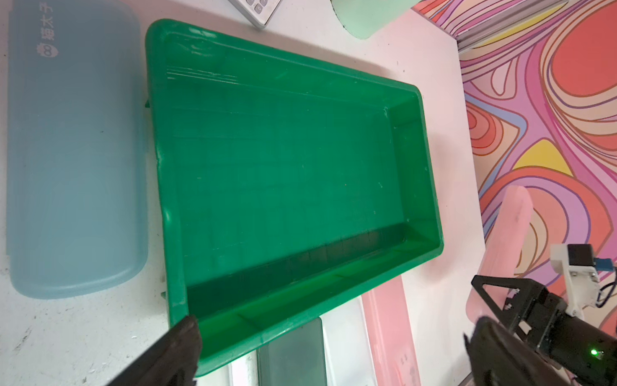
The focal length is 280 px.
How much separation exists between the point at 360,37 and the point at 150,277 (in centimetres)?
41.6

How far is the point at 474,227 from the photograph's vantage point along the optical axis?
62.4cm

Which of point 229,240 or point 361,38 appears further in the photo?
point 361,38

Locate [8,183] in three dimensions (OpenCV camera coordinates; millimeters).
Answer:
(-193, -7, 200)

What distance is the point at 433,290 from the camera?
0.50 meters

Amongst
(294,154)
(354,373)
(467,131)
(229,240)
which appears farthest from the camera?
(467,131)

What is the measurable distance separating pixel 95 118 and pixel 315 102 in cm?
23.0

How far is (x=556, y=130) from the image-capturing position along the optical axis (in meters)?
0.57

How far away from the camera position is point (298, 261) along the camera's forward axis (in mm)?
334

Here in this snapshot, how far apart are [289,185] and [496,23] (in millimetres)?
693

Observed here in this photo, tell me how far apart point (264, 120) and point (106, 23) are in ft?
0.49

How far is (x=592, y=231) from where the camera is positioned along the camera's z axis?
1.734 ft

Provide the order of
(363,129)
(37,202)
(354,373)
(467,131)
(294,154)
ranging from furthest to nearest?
(467,131), (363,129), (354,373), (294,154), (37,202)

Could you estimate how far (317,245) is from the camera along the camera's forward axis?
35.1 cm

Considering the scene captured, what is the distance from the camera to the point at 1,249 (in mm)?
207

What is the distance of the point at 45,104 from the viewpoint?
208mm

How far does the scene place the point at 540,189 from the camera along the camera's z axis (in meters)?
0.60

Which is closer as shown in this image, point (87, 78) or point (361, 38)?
point (87, 78)

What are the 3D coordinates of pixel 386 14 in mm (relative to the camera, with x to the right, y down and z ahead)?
(116, -246, 387)

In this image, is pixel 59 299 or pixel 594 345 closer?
pixel 59 299

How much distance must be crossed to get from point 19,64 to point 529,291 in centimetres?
52.8

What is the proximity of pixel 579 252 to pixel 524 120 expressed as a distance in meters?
0.39

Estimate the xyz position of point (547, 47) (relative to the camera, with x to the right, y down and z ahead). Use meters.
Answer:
(0.542, -0.309, 0.569)
